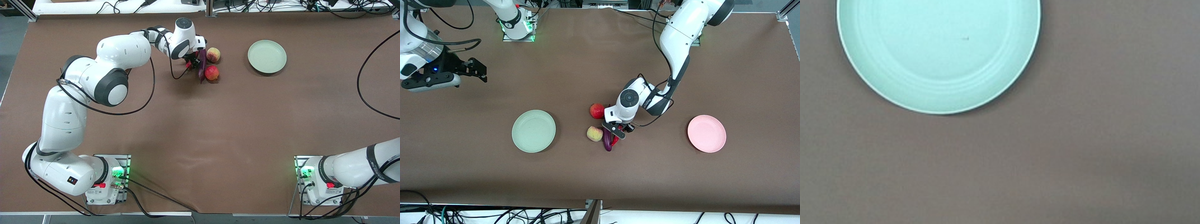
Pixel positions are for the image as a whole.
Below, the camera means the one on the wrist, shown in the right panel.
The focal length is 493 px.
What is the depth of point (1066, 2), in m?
0.566
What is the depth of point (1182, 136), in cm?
57.8
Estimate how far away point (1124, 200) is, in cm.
58.9
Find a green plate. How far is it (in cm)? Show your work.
Pixel: (937, 12)
Edge pixels: (837, 12), (1040, 12)
Size in pixels = 1040 - 837 = 203 px
True size ~ 22.8 cm
Depth = focal length * true size / size in pixels = 493 * 22.8 / 203 = 55.4 cm
